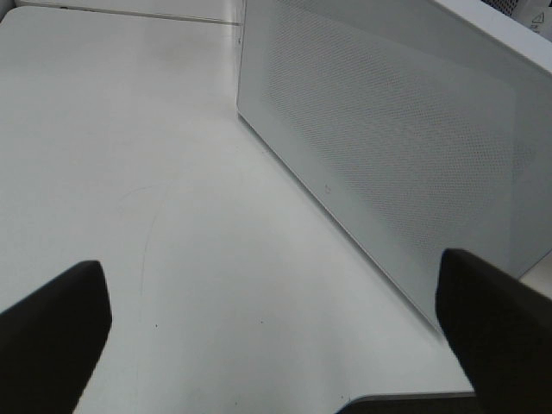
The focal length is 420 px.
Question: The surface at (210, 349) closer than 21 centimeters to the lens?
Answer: No.

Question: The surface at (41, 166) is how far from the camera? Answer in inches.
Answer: 18 inches.

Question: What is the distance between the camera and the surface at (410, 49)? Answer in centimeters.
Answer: 29 centimeters.

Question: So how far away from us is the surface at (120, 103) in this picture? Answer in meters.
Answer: 0.54 meters.

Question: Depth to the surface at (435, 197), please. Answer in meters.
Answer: 0.32 meters.

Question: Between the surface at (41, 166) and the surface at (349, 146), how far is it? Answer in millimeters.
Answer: 328 millimeters.

